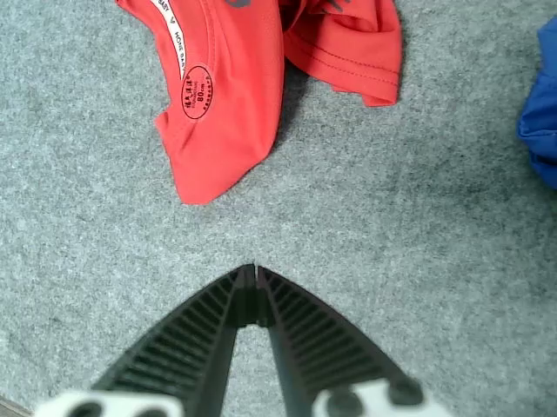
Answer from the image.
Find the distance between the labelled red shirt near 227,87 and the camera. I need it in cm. I'd estimate 24.9 centimetres.
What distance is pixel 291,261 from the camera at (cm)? I'd say 25.3 centimetres.
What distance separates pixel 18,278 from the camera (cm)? Approximately 31.1 centimetres.
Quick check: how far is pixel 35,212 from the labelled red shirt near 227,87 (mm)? Looks like 186 millimetres.
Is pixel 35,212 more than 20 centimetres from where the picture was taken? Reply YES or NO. YES.
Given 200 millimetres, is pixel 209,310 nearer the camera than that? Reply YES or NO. YES.
